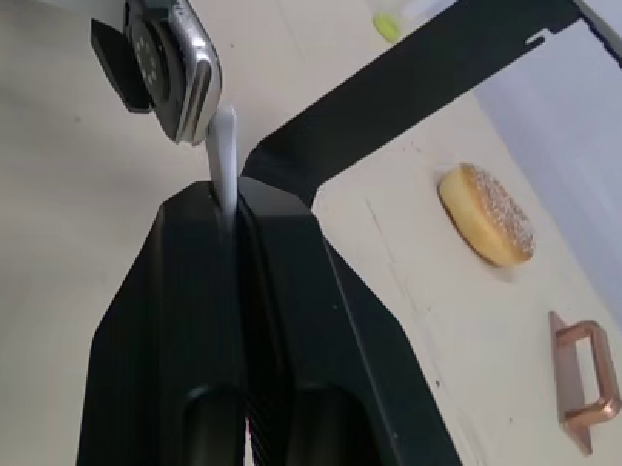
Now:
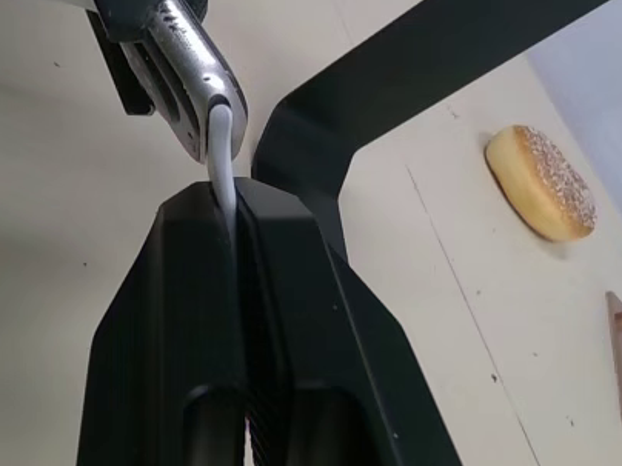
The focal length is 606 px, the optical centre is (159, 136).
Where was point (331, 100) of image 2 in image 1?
[298, 144]
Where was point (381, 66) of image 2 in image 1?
[337, 116]
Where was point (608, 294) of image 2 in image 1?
[551, 313]
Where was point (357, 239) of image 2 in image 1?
hidden
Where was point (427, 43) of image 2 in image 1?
[372, 98]
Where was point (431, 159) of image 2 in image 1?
[388, 193]
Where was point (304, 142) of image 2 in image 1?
[276, 178]
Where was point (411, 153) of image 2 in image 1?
[370, 188]
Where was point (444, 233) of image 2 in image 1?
[399, 257]
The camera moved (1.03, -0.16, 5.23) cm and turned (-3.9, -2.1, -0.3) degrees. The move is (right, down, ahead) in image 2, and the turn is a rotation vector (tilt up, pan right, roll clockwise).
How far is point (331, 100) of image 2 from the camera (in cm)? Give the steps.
In image 1: (298, 144)
Lens distortion: small
Without the rotation = (298, 144) rotated by (3.9, 2.1, 0.3) degrees = (322, 103)
Parallax in x = 322 - 331 = -9 px, too small to triangulate
Depth ≈ 26.0 cm
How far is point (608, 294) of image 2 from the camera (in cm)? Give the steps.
In image 1: (551, 313)
Lens distortion: too large to triangulate
Depth ≈ 45.2 cm
